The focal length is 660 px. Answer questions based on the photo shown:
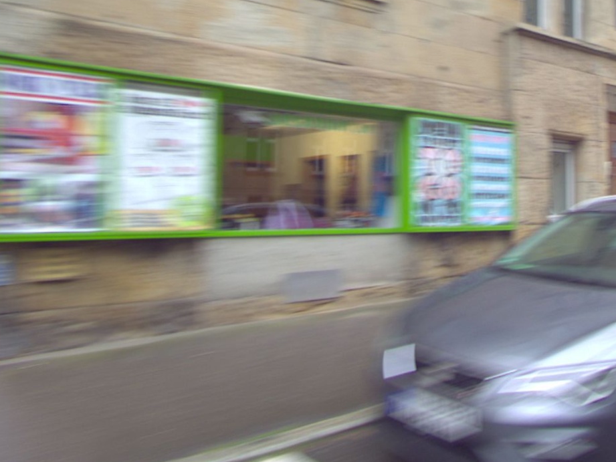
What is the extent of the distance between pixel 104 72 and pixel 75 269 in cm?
162

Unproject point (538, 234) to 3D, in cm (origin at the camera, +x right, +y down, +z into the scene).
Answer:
(163, 3, 453)

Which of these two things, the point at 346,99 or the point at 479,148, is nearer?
the point at 346,99

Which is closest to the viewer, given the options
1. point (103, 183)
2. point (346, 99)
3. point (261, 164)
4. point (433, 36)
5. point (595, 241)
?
point (595, 241)

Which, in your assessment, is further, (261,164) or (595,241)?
(261,164)

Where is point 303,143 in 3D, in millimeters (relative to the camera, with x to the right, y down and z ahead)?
(-50, -1475, 11651)

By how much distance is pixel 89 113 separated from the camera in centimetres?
590

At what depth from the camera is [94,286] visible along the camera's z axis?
20.1ft

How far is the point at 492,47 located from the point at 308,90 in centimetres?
306

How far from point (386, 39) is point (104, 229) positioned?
3.80 meters

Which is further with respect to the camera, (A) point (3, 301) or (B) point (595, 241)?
(A) point (3, 301)

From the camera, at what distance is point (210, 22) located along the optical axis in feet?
21.6

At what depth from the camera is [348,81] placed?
733 cm

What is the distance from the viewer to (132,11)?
6.22m

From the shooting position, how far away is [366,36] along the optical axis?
24.6 ft

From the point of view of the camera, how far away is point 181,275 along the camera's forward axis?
647 centimetres

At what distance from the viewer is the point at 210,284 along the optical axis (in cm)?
663

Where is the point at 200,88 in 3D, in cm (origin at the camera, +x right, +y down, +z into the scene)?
(-100, -130, 645)

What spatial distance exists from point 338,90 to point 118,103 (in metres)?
2.36

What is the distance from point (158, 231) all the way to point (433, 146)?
3399 millimetres

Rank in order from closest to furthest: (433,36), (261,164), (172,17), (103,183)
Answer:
1. (103,183)
2. (172,17)
3. (433,36)
4. (261,164)

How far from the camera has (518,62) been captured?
8595mm

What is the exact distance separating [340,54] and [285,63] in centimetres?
75
